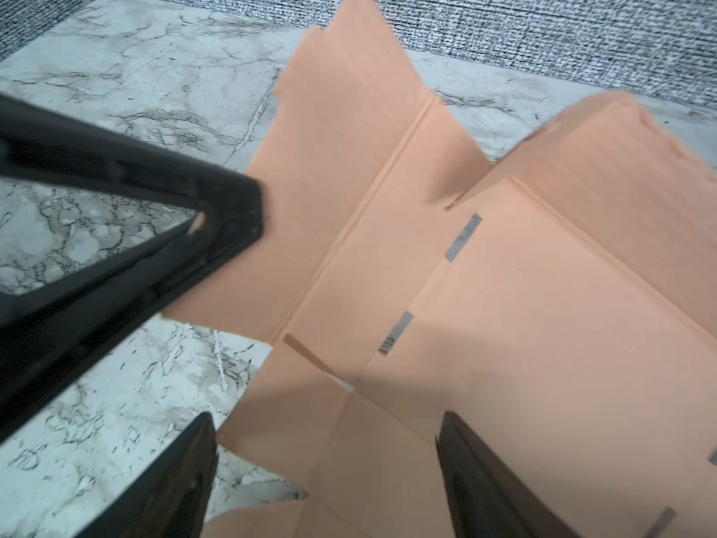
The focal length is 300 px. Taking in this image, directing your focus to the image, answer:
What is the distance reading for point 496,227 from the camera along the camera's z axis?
4.97 inches

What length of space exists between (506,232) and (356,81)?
81 mm

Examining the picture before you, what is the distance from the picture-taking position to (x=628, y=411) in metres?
0.14

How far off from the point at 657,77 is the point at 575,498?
1.322 ft

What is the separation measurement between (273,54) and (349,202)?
33.7 centimetres

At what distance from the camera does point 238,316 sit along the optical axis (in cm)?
9.2

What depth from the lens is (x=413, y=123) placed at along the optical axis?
99 mm

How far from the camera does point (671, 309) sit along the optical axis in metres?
0.13

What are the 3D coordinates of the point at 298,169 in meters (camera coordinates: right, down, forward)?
(-0.017, -0.026, 0.083)

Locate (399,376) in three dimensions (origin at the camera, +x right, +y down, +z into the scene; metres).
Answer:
(0.017, 0.043, 0.134)

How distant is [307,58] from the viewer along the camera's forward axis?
0.07m

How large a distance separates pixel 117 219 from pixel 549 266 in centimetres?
29.2

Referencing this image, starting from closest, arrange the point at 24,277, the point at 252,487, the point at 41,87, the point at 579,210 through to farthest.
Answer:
the point at 579,210
the point at 252,487
the point at 24,277
the point at 41,87

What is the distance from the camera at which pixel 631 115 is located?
9.1cm

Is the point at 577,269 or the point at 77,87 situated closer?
the point at 577,269

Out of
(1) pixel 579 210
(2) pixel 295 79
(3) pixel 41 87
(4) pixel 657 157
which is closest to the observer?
(2) pixel 295 79

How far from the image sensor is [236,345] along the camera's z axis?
190mm

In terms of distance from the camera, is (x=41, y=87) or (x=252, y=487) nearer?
(x=252, y=487)

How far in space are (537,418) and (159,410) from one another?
19.6 cm

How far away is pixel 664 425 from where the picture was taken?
136mm

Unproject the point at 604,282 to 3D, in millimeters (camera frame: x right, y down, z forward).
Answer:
(97, 5, 131)

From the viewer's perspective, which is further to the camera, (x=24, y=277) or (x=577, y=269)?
(x=24, y=277)

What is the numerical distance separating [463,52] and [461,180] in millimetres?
343
